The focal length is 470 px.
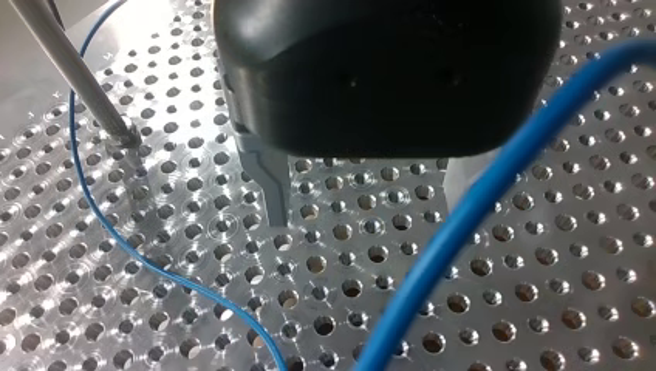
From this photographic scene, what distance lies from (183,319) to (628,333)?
0.182 metres

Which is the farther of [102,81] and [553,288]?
[102,81]

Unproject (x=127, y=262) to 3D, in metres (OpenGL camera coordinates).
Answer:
(-0.097, -0.029, -0.223)

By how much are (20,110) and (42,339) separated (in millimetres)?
154

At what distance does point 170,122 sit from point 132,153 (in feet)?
0.091

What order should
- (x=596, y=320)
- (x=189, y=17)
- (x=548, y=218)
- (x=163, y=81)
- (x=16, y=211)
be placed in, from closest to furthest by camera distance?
(x=596, y=320), (x=548, y=218), (x=16, y=211), (x=163, y=81), (x=189, y=17)

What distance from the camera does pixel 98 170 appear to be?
0.838ft

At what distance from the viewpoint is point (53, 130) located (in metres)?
0.275

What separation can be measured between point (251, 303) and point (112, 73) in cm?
18.6

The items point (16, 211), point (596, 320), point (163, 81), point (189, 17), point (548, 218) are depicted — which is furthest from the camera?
point (189, 17)

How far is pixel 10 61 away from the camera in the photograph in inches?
12.36

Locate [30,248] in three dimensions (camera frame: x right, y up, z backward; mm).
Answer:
(-150, -24, -233)

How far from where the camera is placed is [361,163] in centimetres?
24.0

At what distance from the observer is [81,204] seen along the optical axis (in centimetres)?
24.5

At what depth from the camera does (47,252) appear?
23.1 cm

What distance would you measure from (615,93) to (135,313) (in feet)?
0.869

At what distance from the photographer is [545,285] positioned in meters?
0.198

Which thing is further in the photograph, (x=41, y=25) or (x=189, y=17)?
(x=189, y=17)

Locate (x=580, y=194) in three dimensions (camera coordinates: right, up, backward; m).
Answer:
(0.115, 0.003, -0.220)

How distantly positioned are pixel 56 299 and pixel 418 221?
17.1 cm

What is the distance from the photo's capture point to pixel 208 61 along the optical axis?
29.4cm

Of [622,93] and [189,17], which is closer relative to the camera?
[622,93]

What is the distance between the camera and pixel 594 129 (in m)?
0.237
